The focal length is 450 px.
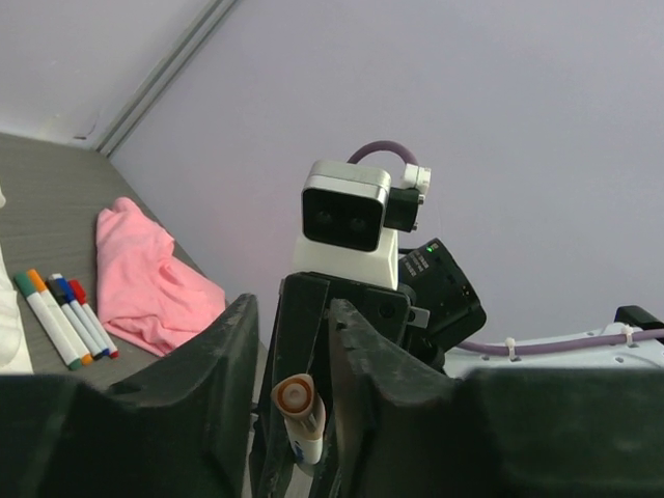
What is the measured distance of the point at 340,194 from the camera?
216 millimetres

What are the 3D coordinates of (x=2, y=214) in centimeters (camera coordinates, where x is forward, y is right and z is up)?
(49.6, -38.6, 4.1)

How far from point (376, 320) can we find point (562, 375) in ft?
0.600

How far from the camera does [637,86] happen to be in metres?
0.662

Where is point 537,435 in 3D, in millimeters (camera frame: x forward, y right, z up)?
(32, 14, -13)

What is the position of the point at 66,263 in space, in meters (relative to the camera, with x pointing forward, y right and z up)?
(0.522, -0.323, -0.017)

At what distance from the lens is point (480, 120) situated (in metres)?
0.709

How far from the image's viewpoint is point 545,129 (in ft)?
2.266

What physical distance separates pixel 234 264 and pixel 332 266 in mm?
586

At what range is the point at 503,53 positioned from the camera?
0.696m

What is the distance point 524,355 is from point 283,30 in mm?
648

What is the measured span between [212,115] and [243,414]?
0.790m

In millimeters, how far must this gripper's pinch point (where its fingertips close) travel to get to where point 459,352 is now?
251

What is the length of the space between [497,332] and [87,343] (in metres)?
0.579

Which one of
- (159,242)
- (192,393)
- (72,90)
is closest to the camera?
(192,393)

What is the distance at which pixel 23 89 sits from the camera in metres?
0.615

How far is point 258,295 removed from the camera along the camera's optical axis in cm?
79.5

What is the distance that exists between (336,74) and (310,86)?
0.048m

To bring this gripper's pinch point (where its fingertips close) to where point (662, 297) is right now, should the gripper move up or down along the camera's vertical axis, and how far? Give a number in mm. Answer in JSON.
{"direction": "down", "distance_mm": 50}

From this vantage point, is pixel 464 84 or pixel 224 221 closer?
pixel 464 84

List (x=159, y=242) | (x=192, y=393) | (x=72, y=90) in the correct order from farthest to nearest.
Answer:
1. (x=72, y=90)
2. (x=159, y=242)
3. (x=192, y=393)

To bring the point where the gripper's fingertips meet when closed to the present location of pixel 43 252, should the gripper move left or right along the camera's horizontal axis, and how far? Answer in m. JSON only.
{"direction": "left", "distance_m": 0.328}

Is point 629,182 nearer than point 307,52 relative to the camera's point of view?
Yes

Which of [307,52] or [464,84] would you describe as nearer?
[464,84]

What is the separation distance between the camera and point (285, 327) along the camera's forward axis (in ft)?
0.705

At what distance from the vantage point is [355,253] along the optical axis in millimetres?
243

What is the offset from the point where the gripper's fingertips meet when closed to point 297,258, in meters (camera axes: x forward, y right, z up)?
(0.097, -0.006, 0.013)
